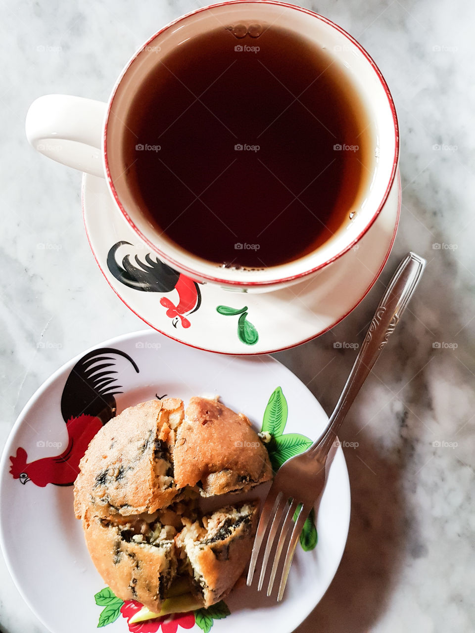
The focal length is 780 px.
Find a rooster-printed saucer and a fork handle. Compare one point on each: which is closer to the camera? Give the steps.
Rooster-printed saucer: at (223, 305), depth ≈ 32.1 cm
Fork handle: at (373, 343), depth ≈ 35.8 cm
Depths: 32.1 < 35.8
Closer: rooster-printed saucer
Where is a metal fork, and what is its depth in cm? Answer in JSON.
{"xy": [312, 460], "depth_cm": 34.8}
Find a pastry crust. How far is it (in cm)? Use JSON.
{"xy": [167, 496], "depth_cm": 33.7}
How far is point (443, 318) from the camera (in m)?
0.372
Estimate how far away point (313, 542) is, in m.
0.350
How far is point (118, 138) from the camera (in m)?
0.270
